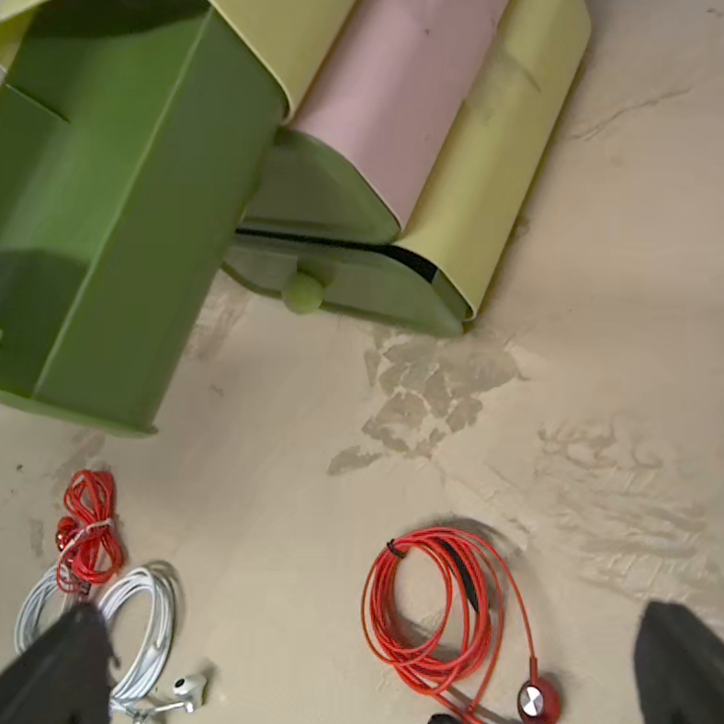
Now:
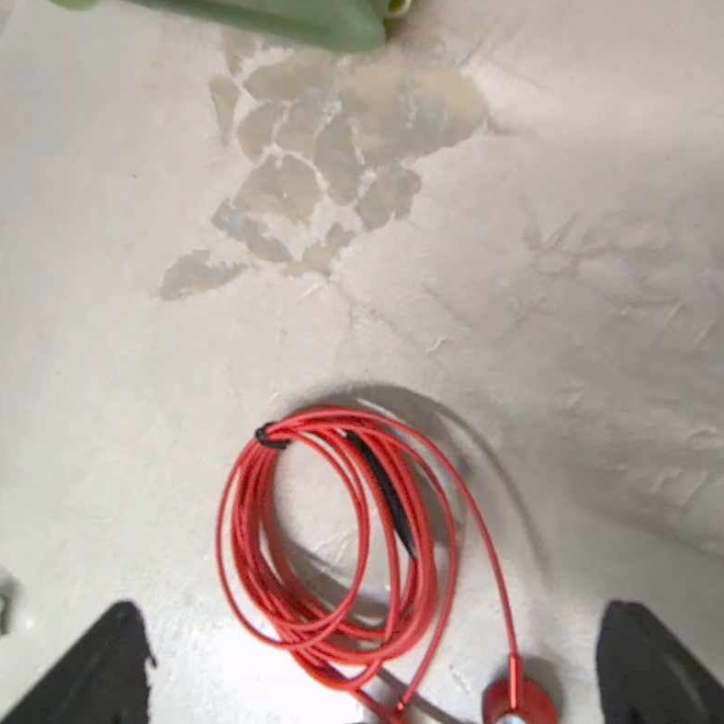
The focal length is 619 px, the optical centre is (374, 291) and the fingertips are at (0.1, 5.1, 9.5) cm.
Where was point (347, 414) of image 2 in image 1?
[440, 530]
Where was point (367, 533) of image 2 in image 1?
[450, 601]
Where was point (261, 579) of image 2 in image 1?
[385, 632]
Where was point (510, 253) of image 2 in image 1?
[530, 442]
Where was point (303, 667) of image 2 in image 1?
[408, 684]
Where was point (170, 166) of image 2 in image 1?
[338, 399]
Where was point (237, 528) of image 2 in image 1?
[372, 602]
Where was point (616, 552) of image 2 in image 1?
[591, 604]
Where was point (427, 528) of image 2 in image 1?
[486, 597]
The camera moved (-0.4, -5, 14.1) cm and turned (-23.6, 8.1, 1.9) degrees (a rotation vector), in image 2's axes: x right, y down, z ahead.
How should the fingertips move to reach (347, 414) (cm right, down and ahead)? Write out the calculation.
Match in image 1: (440, 530)
Lens distortion: small, but non-square pixels can throw off triangulation
Estimated depth ≈ 16.0 cm
Right of the camera ≈ -0.7 cm
Down from the camera ≈ 3.0 cm
From the fingertips = (right, down, depth) - fingertips = (-0.7, 3.0, 16.0) - (0.1, 5.1, 9.5) = (-0.8, -2.1, 6.5) cm
Between the fingers? no
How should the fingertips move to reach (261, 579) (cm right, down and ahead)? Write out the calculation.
Match in image 1: (385, 632)
Lens distortion: small
With the camera's turn undone = (385, 632) rotated by (23.6, -8.1, -1.9) degrees = (306, 350)
Parallax in y = 350 - 579 = -229 px
Pixels from centre = 350 - 291 = 59 px
Depth = (focal length × move down - pixels from centre × move ahead) / parallax = (619 × (-5) - 59 × 14.1) / (-229) = (-3095 - 831.9) / (-229) = -3926.9 / (-229) = 17.1 cm
Right of the camera ≈ -3.2 cm
Down from the camera ≈ 7.5 cm
From the fingertips = (right, down, depth) - fingertips = (-3.2, 7.5, 17.1) - (0.1, 5.1, 9.5) = (-3.3, 2.4, 7.6) cm
Between the fingers? no
